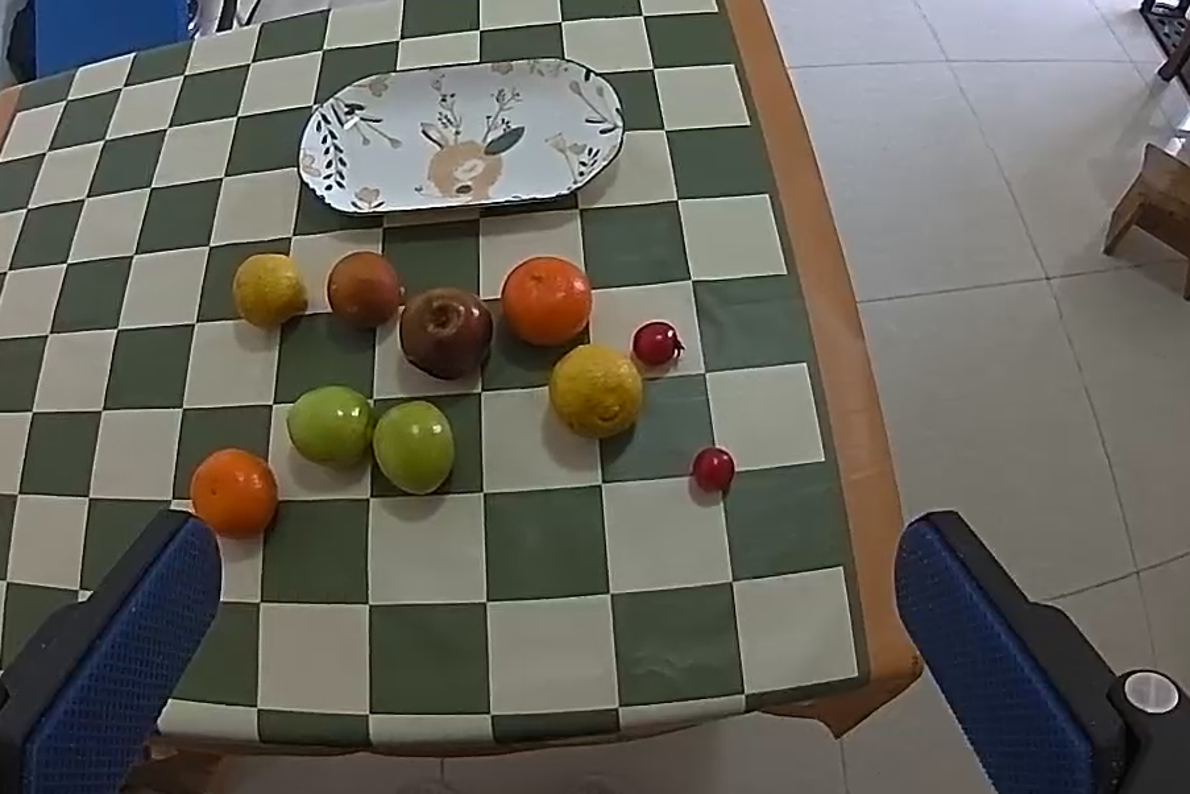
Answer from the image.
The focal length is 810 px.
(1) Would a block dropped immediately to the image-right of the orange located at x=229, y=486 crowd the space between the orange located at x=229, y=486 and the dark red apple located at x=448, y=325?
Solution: yes
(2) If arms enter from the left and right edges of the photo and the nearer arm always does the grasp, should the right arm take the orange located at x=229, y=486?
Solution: no
